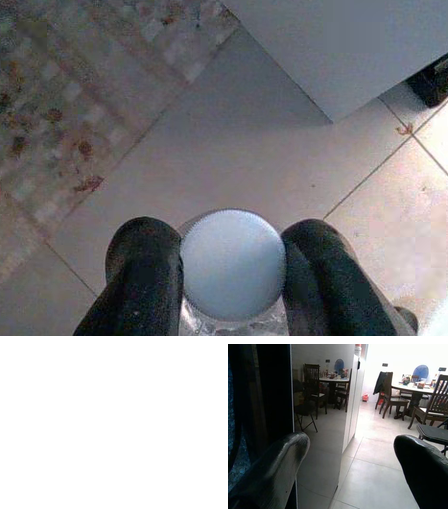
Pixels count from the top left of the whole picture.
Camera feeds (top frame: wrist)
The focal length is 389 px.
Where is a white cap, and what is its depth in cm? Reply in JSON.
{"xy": [234, 280], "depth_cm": 9.4}
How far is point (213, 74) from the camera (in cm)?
64.7
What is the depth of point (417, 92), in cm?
63.5
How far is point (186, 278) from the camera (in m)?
0.096
